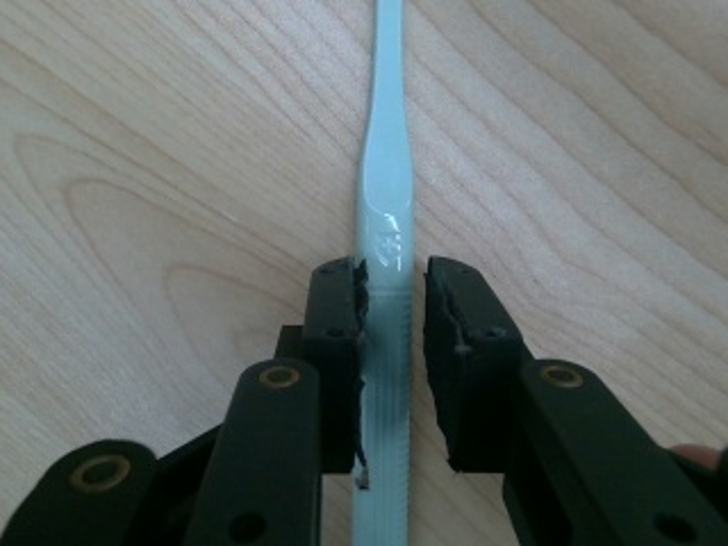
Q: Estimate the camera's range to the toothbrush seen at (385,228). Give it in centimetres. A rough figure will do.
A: Maybe 10 centimetres.
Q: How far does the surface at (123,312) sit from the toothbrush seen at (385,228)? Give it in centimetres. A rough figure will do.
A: roughly 6 centimetres
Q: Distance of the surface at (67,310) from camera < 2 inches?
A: No.
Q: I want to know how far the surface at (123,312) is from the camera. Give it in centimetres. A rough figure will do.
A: Looks like 11 centimetres.
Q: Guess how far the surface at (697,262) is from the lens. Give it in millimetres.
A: Approximately 116 millimetres.
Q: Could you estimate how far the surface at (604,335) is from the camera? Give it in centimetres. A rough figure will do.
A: 12 centimetres or so.
